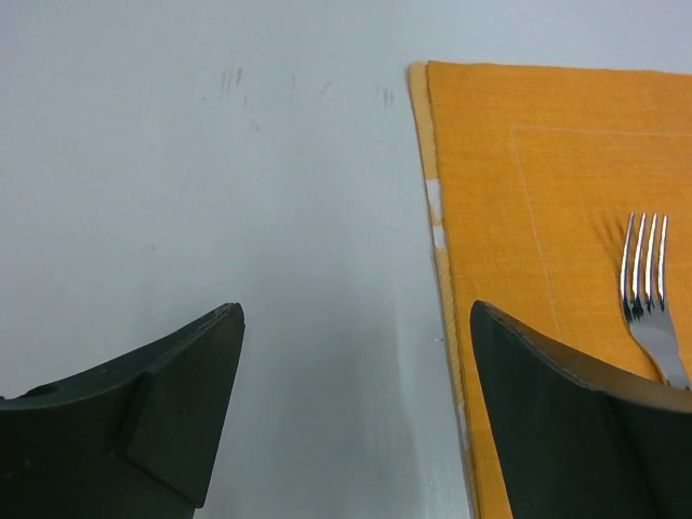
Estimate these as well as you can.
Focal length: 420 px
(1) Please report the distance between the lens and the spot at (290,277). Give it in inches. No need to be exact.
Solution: About 8in from the camera.
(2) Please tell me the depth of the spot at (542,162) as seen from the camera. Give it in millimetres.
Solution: Roughly 236mm.
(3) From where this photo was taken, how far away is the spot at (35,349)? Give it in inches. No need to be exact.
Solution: Looks like 7in.
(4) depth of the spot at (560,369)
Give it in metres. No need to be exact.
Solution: It's 0.09m away.
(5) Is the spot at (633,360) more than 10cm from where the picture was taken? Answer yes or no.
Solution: yes
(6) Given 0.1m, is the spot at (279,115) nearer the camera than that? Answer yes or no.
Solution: no
